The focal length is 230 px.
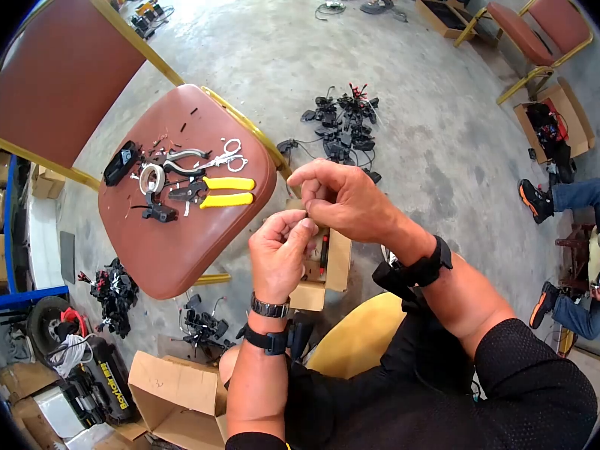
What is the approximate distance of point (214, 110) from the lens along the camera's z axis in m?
0.384

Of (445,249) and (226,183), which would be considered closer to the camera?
(445,249)

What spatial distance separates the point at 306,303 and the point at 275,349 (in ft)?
1.245

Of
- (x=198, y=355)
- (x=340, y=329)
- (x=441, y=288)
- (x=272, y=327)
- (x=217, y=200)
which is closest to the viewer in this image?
(x=441, y=288)

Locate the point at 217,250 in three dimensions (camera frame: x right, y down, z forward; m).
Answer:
(-0.145, 0.043, 0.384)

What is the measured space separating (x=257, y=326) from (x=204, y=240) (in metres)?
0.175

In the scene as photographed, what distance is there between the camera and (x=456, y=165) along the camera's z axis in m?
0.765

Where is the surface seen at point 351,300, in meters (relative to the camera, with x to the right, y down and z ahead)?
(0.184, 0.268, 0.777)

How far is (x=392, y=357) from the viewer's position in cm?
40.9

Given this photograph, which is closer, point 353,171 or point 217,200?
point 353,171

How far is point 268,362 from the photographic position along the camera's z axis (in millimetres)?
274

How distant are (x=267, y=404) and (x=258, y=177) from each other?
1.159 ft

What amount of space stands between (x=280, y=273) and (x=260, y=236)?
0.051m

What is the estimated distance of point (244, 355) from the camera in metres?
0.277

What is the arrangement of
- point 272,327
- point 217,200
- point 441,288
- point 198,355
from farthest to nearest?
point 198,355, point 217,200, point 272,327, point 441,288

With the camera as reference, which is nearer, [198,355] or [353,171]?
[353,171]

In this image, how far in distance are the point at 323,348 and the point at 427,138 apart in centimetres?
84.8

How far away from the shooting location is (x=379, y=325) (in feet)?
1.617

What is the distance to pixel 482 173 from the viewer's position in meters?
0.749

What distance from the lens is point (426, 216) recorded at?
2.540ft

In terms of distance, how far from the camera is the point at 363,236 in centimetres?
25.1

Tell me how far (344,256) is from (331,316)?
0.271 metres

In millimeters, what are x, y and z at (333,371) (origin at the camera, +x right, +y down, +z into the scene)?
(81, 363, 482)
